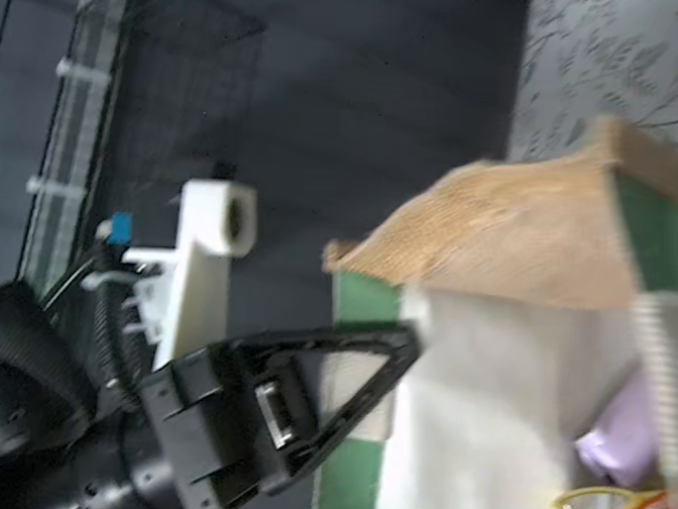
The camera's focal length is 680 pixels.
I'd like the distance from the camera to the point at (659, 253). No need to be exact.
Somewhere near 17 centimeters.
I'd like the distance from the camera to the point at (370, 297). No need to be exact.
Somewhere near 33 centimeters.
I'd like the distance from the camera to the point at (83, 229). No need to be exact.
Somewhere near 63 centimeters.
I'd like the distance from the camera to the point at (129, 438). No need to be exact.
Somewhere near 33 centimeters.
